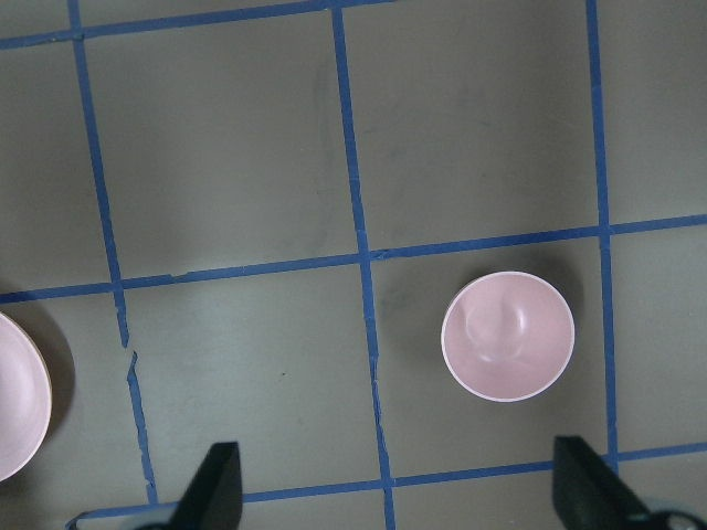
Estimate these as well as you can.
1. Measure how far the surface at (x=436, y=402) and the surface at (x=464, y=214) are from each other. Measure in cm. Answer in JSON.
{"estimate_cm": 19.0}
2. How much distance lies between the surface at (x=514, y=142) and the surface at (x=569, y=188), point to point? Measure in cm. Answer in JSON.
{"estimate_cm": 6.9}
3. Where along the depth axis is the surface at (x=436, y=402), counting from the camera? Measure in cm. Answer in JSON.
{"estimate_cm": 51.8}
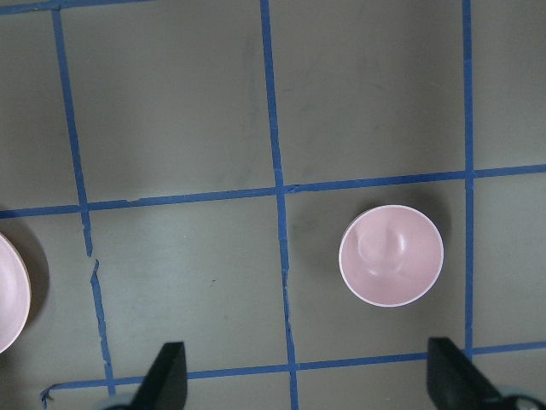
4. Measure how far the surface at (x=525, y=277) and the surface at (x=360, y=278) are from each other. Measure in cm. Answer in JSON.
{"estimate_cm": 21.9}
5. How much distance lies between the surface at (x=29, y=140) and the surface at (x=10, y=120), point to point? Measure in cm. Answer in JSON.
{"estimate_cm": 3.2}
6. Where along the depth axis is the surface at (x=236, y=306), counting from the camera? Measure in cm. Answer in JSON.
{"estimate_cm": 50.9}
